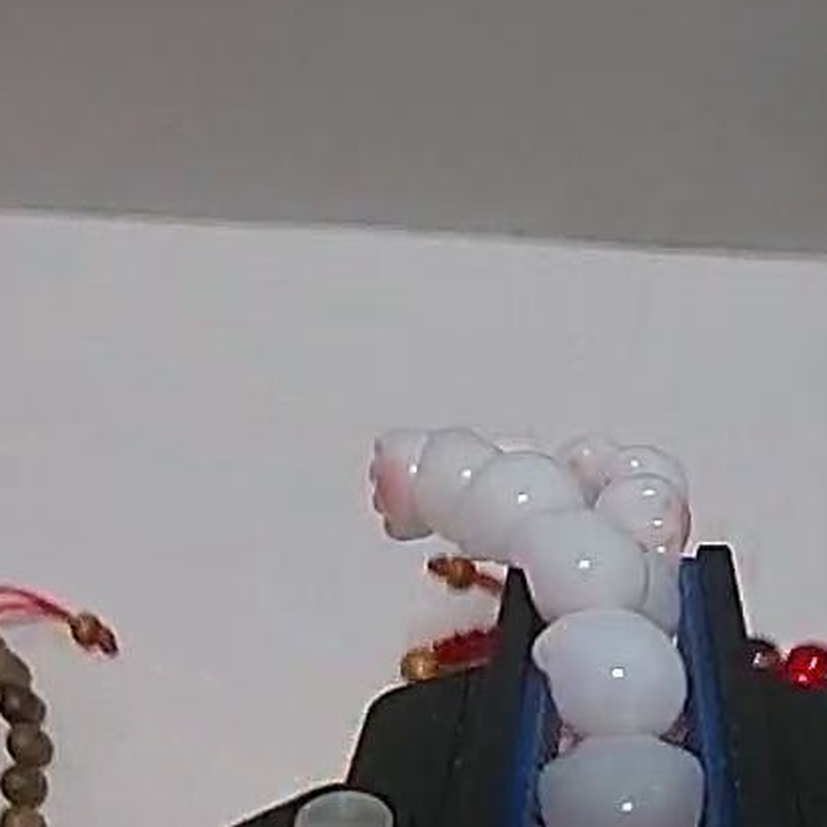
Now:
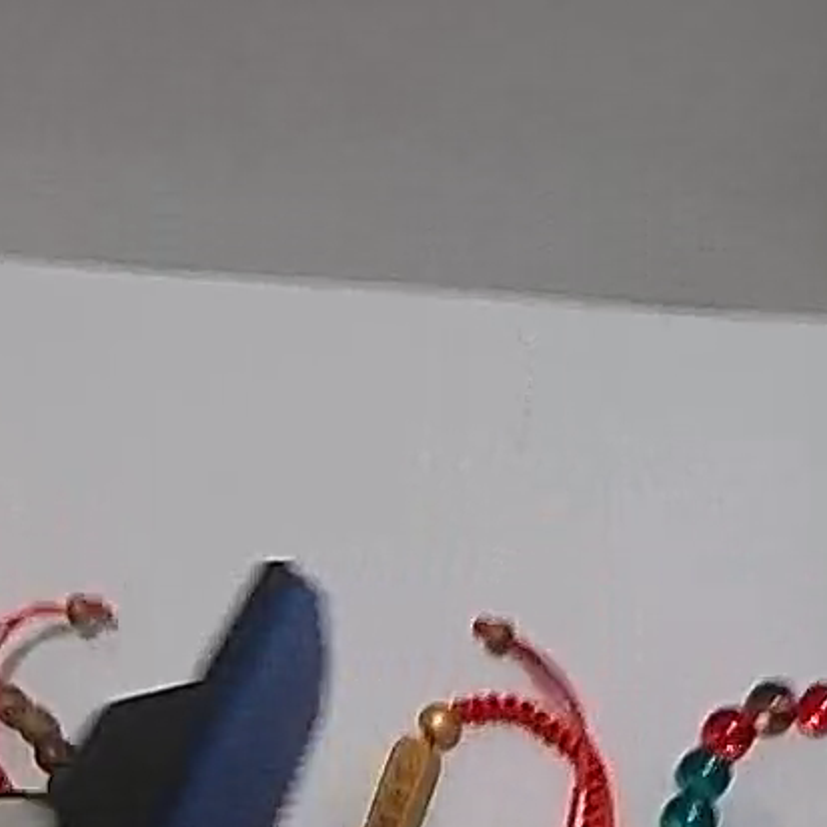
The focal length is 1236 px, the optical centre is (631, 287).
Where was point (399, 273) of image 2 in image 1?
[374, 214]
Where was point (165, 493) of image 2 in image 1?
[128, 450]
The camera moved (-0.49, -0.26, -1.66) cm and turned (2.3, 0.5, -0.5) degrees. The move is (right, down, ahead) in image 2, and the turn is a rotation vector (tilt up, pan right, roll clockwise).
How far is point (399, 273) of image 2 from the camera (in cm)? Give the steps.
Match in image 1: (374, 214)
Lens distortion: small
With the camera's turn undone = (374, 214) rotated by (-2.3, -0.5, 0.5) degrees = (364, 261)
Disparity in x = 364 - 399 = -35 px
Pixels from centre = 364 - 631 = -267 px
Depth = (focal length * move right - pixels from centre * move ahead) / disparity = (1236 * (-0.49) - (-267) * (-1.66)) / (-35) = (-605.64 - 443.22) / (-35) = -1048.86 / (-35) = 30.0 cm
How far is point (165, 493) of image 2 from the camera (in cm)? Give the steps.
Match in image 1: (128, 450)
Lens distortion: too large to triangulate
Estimated depth: about 25.6 cm
